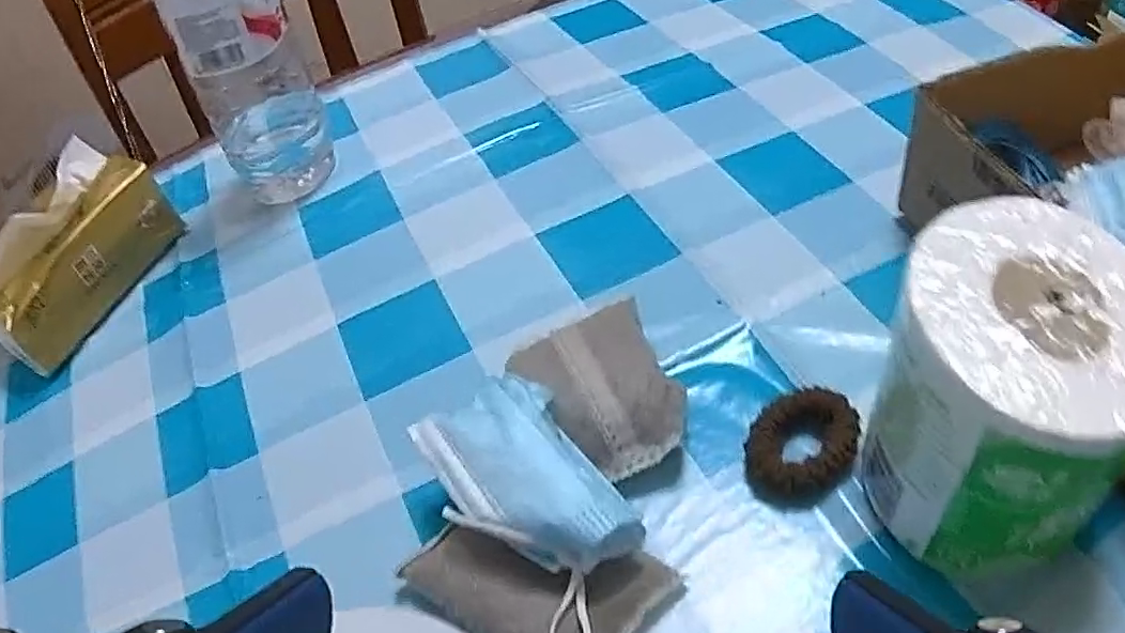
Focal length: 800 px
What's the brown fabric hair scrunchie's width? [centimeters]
4.3 cm
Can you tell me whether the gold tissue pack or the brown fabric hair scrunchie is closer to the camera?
The brown fabric hair scrunchie
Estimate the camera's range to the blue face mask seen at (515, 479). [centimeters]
26.6 cm
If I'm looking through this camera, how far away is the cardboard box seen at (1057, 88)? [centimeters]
34.8 cm
